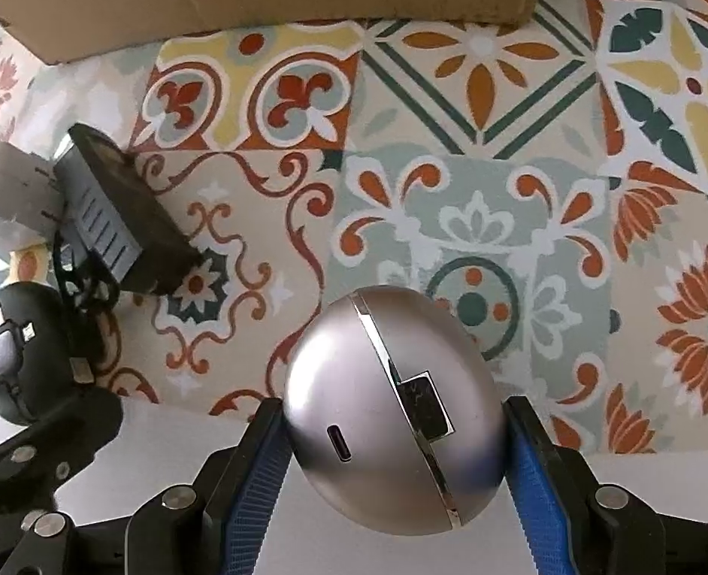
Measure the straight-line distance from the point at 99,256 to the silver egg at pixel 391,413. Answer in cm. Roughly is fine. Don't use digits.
Ten centimetres
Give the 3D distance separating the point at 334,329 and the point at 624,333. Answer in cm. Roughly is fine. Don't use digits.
Nine centimetres
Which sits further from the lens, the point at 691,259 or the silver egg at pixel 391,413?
The point at 691,259
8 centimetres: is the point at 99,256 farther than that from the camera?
Yes
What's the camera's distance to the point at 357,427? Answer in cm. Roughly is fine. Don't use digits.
Ten centimetres
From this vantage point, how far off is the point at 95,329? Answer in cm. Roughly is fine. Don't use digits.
Fifteen centimetres
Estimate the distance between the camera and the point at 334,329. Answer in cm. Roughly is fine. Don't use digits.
Ten centimetres
